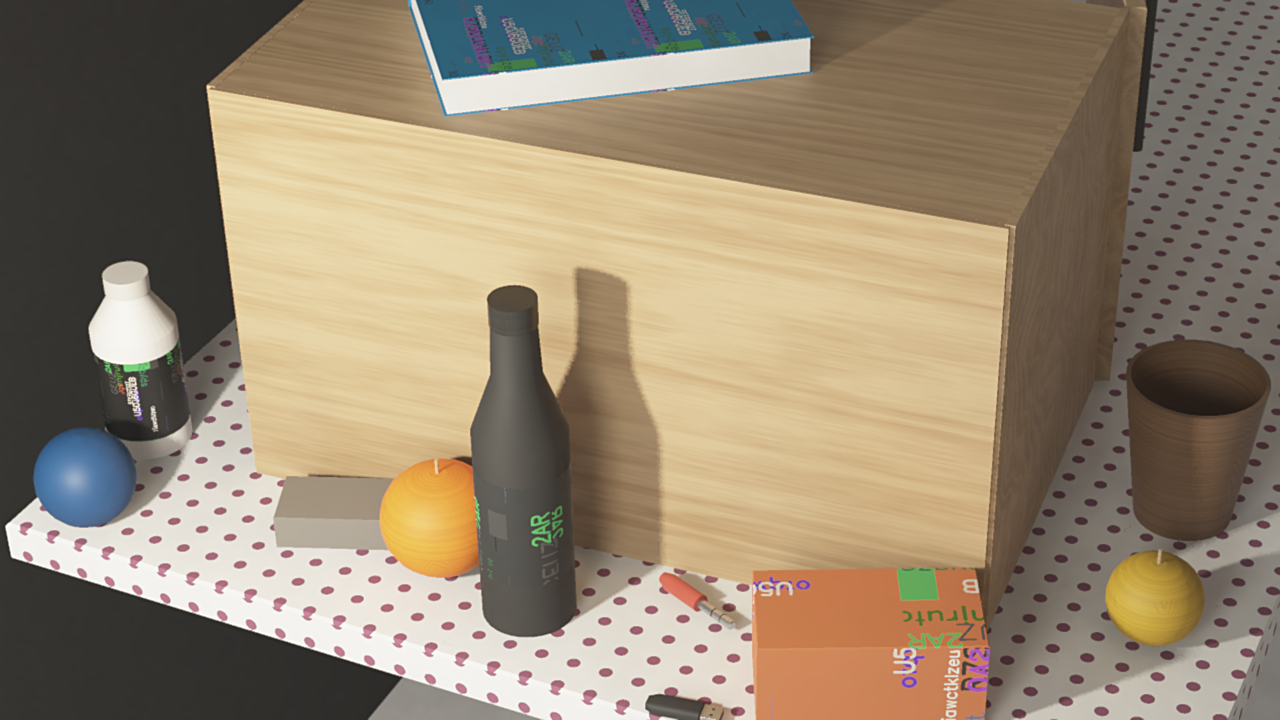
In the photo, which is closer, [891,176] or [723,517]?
[891,176]

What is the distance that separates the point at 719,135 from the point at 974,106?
0.158 meters

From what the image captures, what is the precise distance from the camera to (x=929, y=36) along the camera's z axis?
160.8 centimetres

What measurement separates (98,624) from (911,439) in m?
0.955

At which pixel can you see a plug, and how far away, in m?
(682, 708), 1.506 m

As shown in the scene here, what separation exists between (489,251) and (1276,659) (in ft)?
4.992

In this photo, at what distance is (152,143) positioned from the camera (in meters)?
2.110

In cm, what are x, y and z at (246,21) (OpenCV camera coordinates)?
(-34.3, -29.5, 220.1)

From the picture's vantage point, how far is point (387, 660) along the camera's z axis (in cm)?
158.9

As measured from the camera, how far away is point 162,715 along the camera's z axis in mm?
2333

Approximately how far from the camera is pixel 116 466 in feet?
5.413

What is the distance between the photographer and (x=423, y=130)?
1.521m

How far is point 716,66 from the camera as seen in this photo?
5.095 feet

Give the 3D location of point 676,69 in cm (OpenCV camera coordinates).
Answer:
(2.2, -17.8, 154.8)

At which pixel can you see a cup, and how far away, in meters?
[1186, 449], 1.594 meters

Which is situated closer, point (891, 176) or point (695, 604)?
point (891, 176)

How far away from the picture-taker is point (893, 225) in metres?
1.433

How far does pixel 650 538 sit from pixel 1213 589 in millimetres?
359
